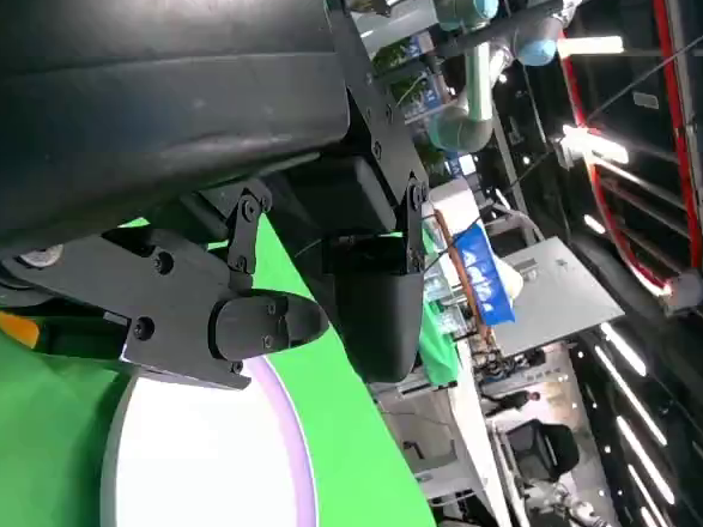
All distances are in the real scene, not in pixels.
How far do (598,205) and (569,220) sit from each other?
0.387 m

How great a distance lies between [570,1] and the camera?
0.756m

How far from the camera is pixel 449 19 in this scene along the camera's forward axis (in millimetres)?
1397

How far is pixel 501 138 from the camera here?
5968mm

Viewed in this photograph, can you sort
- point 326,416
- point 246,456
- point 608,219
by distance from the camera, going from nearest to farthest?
point 246,456 < point 326,416 < point 608,219

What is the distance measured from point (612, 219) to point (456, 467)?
5522 mm

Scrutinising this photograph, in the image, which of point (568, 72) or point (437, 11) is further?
point (568, 72)

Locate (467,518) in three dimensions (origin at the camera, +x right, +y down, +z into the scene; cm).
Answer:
(78.4, 172.7, 313.2)

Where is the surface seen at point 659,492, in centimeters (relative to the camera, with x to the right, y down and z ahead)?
(338.7, 253.8, 505.1)

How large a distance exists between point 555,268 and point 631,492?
16.630 ft

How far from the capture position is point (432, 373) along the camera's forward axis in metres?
1.055

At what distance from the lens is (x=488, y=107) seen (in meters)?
1.493

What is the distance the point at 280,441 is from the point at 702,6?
4.944 m

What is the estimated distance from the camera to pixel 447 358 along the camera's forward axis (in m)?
1.044

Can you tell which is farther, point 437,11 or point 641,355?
point 641,355

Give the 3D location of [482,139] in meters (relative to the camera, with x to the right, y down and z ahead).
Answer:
(0.437, -0.416, 1.576)

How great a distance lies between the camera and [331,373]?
1.875 ft

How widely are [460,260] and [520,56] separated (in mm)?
986

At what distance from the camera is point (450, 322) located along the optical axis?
1092 millimetres

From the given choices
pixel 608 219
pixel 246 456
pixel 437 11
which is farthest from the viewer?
pixel 608 219

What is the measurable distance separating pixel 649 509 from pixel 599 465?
0.668 metres

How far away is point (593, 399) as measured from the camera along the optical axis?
5412mm
